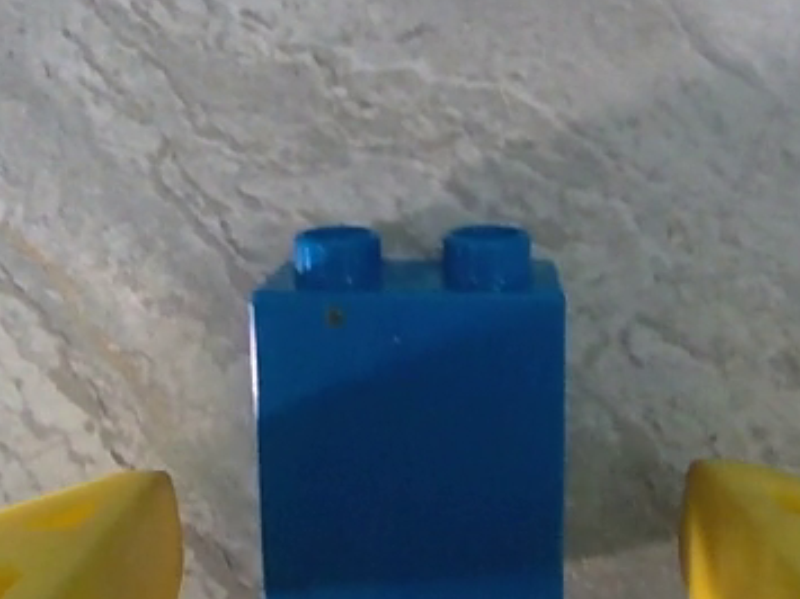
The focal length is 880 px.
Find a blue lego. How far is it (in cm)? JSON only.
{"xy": [411, 435], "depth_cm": 8.9}
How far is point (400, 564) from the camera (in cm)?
9.1
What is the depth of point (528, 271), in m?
0.090
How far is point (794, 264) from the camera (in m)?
0.098
